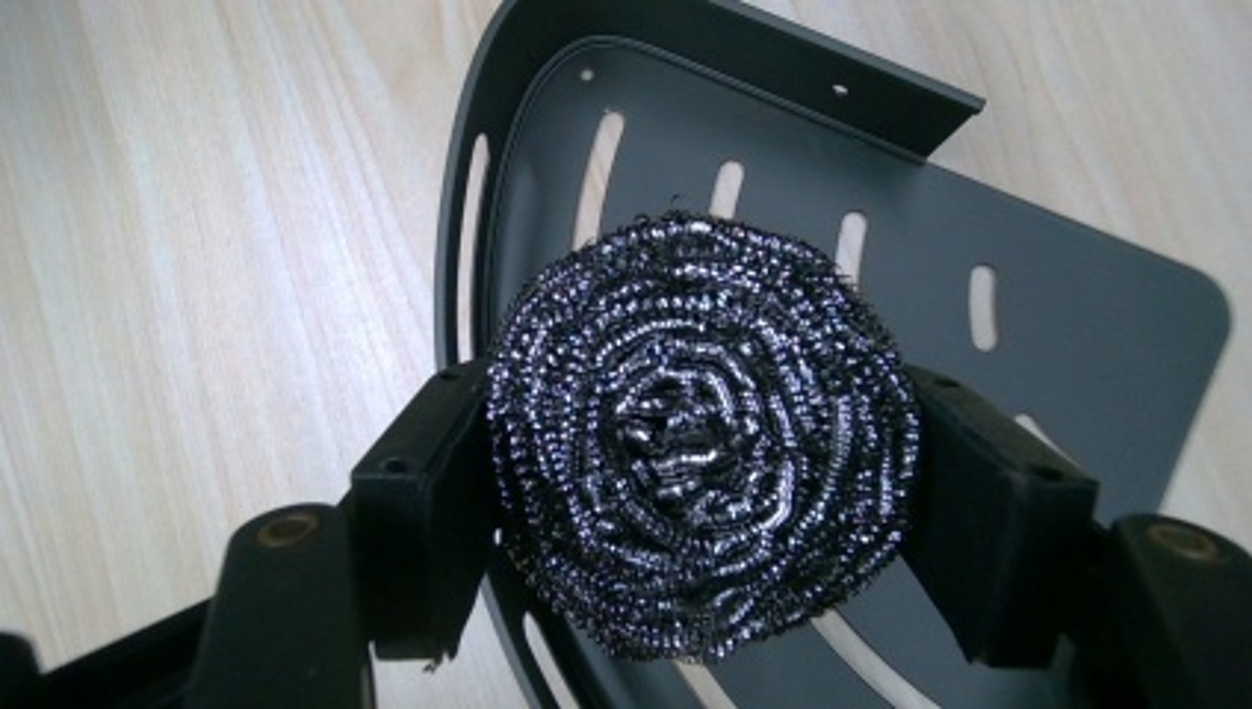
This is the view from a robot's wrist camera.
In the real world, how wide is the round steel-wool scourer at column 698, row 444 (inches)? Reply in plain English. To fit around the round steel-wool scourer at column 698, row 444, the fingers should spread 1.9 inches.
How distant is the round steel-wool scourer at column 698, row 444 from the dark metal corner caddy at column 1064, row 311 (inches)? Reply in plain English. The actual distance between the dark metal corner caddy at column 1064, row 311 and the round steel-wool scourer at column 698, row 444 is close to 7.0 inches.
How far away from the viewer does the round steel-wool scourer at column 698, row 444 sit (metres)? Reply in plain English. The camera sees the round steel-wool scourer at column 698, row 444 at a depth of 0.064 metres.
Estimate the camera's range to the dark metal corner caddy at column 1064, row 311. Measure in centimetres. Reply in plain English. From the lens, the dark metal corner caddy at column 1064, row 311 is about 19.0 centimetres away.
